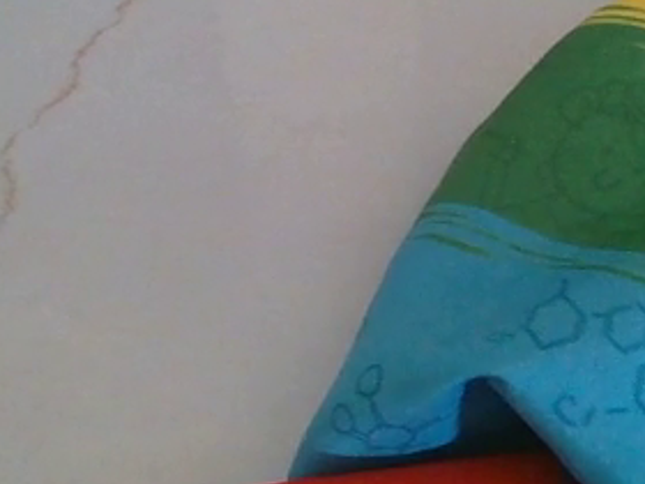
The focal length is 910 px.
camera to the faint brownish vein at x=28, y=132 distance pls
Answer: Around 22.3cm.
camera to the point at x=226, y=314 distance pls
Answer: Around 18.8cm.
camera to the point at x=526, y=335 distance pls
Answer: Around 12.8cm.
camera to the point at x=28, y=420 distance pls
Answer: Around 17.5cm.
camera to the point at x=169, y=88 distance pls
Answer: Around 23.0cm.
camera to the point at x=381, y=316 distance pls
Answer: Around 14.7cm.
